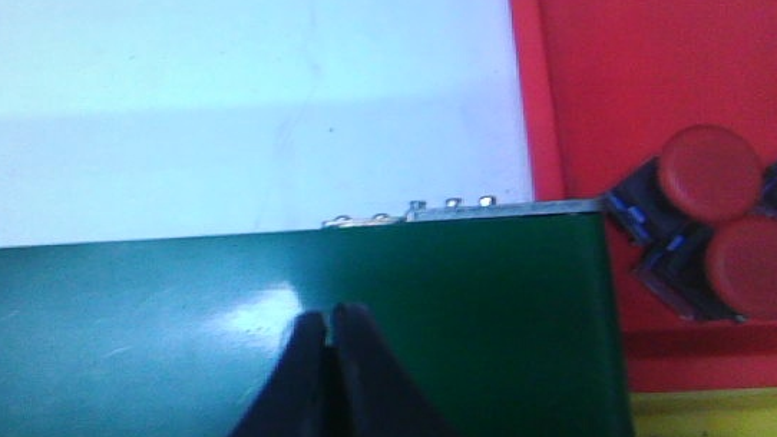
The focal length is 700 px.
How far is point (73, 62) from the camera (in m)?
0.36
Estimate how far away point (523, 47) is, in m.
0.33
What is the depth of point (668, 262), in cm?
29.5
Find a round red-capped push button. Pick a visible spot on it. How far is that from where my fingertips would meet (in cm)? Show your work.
Where the fingertips would meet: pixel (343, 366), depth ≈ 11.7 cm
Round red-capped push button: pixel (710, 171), depth ≈ 26.6 cm
Ahead = object depth - fingertip depth = 26.6 - 11.7 = 14.9 cm
Right of the fingertips ≈ 14.1 cm
Down from the fingertips ≈ -3.2 cm
Total distance = √(ahead² + right² + down²) = √(14.9² + 14.1² + (-3.2)²) = 20.8 cm
